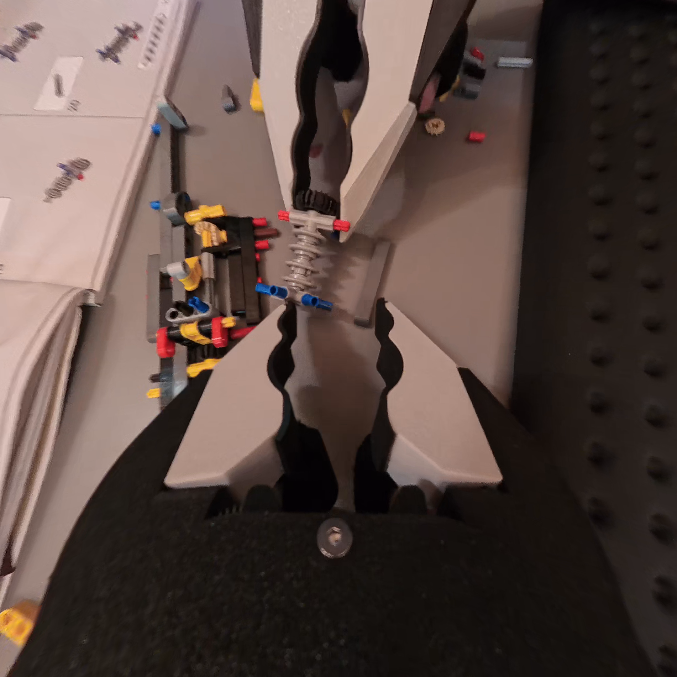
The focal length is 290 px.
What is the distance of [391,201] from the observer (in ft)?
0.59

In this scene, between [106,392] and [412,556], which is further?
[106,392]

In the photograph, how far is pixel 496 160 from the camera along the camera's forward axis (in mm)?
186

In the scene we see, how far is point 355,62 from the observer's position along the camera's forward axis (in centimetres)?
15.7

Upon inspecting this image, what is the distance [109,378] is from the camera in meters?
0.16

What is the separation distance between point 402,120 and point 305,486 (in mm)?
169

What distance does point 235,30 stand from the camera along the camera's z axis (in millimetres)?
229

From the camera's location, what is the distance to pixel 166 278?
6.75 inches

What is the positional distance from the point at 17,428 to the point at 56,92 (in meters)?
0.25

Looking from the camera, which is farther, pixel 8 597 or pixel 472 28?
pixel 472 28

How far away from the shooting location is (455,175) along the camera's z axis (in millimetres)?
184

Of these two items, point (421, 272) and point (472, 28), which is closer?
point (421, 272)

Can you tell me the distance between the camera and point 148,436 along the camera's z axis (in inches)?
2.82

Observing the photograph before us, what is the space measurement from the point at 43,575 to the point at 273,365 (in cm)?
16.4

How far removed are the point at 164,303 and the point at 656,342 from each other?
9.72 inches

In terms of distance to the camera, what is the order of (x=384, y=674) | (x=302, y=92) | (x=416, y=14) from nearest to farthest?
(x=384, y=674), (x=416, y=14), (x=302, y=92)

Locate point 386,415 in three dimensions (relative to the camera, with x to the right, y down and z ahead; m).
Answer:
(0.013, 0.021, 0.077)

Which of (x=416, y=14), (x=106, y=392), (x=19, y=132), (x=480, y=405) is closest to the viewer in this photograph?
(x=480, y=405)

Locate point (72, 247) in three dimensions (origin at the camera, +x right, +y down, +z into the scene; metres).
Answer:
(-0.165, -0.056, 0.178)

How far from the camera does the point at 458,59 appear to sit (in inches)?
5.06

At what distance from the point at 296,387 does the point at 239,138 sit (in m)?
0.18

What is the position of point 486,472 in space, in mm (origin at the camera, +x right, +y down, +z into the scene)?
(33, 30, 64)
